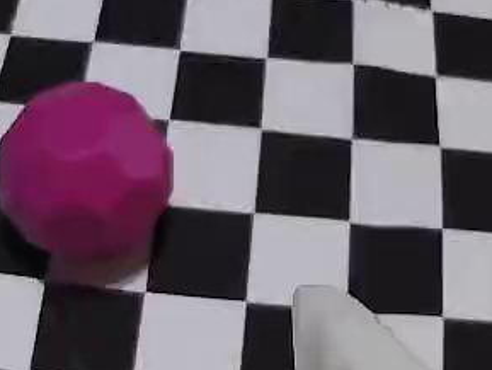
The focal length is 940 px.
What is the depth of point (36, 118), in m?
0.167
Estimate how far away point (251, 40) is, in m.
0.215
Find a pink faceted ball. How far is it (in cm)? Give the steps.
Location: (84, 161)
Edge pixels: (84, 82), (84, 256)
Size in pixels = 256 − 82 = 174 px
Actual size ≈ 3.2 cm
Depth = focal length × actual size ÷ size in pixels = 940 × 3.2 ÷ 174 = 17.3 cm
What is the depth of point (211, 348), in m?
0.177
